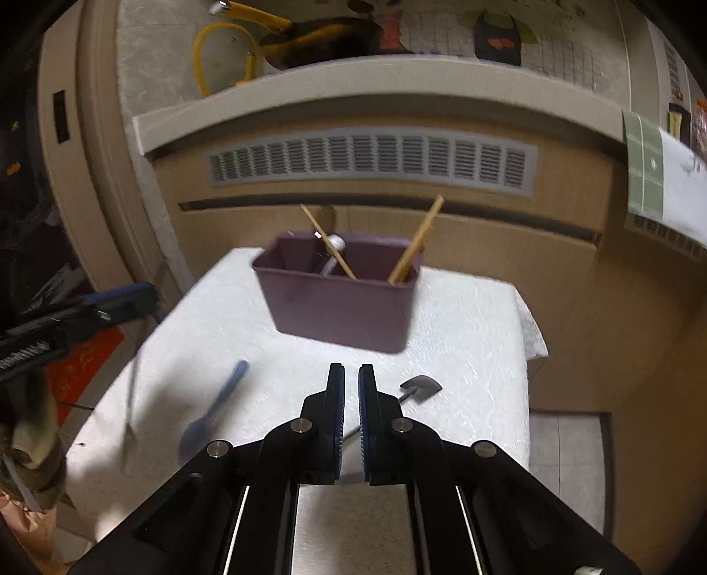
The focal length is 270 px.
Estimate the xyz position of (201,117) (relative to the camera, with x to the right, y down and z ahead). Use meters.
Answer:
(-0.272, -0.330, 0.354)

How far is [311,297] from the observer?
29.1cm

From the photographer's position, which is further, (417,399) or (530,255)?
(530,255)

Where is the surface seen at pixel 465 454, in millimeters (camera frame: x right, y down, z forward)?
(32, 44, 64)

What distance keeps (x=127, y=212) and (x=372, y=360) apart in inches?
24.42

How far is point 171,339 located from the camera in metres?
0.353

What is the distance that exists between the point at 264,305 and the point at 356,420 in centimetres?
23.0

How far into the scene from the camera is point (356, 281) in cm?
25.8

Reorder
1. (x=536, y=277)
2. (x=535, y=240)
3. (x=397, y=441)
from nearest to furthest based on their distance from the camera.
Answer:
(x=397, y=441) → (x=535, y=240) → (x=536, y=277)

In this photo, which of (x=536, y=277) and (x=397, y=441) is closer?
(x=397, y=441)

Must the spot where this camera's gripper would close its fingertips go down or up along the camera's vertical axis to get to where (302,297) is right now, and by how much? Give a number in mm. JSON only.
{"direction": "up", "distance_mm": 39}

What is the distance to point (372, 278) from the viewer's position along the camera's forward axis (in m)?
0.342

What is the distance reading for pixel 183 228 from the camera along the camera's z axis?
0.587 meters

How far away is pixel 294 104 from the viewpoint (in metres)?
0.318

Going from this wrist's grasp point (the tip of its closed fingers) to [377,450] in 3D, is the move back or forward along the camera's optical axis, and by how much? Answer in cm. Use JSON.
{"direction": "back", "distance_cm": 5.7}

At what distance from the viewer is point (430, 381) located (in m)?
0.282

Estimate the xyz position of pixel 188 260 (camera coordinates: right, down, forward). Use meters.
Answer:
(-0.456, -0.110, 0.658)

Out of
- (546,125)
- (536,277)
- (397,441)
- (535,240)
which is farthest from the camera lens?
(536,277)

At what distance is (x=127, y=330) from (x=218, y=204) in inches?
17.68

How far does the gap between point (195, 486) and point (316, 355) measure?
27.4 centimetres

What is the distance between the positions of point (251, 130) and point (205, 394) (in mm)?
419

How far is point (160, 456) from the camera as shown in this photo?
0.693 ft

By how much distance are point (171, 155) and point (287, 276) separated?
487 mm

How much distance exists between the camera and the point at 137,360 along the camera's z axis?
0.320 metres

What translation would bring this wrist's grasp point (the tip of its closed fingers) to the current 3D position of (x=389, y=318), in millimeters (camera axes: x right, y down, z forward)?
(38, -17, 149)

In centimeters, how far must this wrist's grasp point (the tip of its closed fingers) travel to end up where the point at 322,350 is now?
20.4

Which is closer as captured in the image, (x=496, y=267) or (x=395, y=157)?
(x=395, y=157)
